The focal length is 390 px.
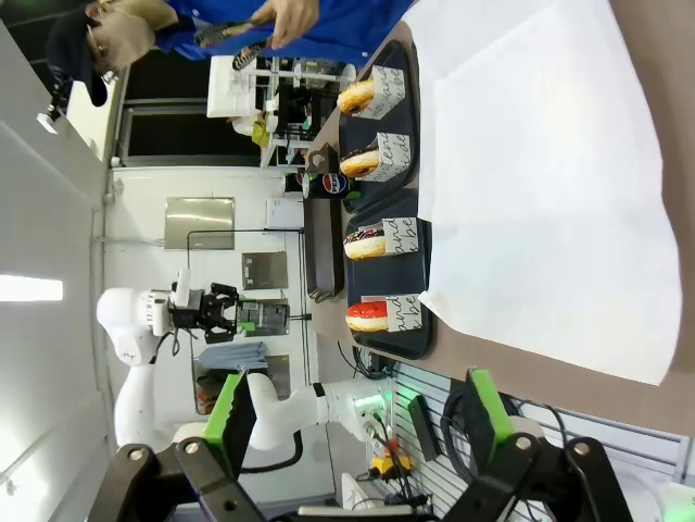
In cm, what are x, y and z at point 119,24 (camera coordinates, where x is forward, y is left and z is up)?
(55.7, 43.8, 46.7)

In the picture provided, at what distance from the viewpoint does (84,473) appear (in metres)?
2.540

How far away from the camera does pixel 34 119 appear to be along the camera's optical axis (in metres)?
2.085

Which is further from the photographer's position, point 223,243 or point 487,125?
point 223,243

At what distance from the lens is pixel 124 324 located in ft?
2.401

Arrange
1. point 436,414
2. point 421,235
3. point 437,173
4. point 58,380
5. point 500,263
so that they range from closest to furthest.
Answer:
point 500,263, point 437,173, point 421,235, point 436,414, point 58,380

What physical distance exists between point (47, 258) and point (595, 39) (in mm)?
3382

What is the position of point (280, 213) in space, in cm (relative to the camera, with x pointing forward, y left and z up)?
(440.0, 76.9, 62.5)

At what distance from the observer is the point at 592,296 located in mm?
274

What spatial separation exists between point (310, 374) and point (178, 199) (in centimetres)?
244.0

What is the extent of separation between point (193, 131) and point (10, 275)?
8.461 ft

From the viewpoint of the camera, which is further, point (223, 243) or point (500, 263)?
point (223, 243)

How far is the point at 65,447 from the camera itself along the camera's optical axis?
7.777 ft

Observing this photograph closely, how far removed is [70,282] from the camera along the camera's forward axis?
2809 mm

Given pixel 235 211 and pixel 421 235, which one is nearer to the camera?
pixel 421 235

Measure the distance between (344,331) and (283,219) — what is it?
363.1cm

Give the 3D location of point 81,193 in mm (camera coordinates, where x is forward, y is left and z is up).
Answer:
(2976, 2437, 691)

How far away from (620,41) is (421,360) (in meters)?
0.493

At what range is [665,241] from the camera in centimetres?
21.2

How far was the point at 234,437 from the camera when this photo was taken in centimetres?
10.9

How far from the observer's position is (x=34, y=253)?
2257mm

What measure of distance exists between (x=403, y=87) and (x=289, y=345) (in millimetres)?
3980

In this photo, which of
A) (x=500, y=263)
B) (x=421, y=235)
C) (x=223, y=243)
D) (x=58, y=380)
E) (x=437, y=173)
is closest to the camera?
(x=500, y=263)
